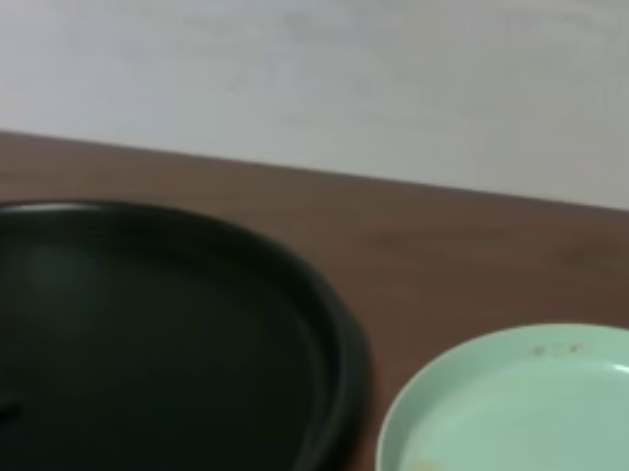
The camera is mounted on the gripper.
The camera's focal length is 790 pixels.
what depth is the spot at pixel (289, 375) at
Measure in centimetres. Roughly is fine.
39 centimetres.
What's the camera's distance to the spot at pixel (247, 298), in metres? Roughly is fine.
0.45 metres.
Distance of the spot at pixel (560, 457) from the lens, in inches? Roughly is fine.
12 inches.
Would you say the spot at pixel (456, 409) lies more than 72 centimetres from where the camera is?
No.
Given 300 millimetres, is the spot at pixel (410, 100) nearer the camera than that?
No.
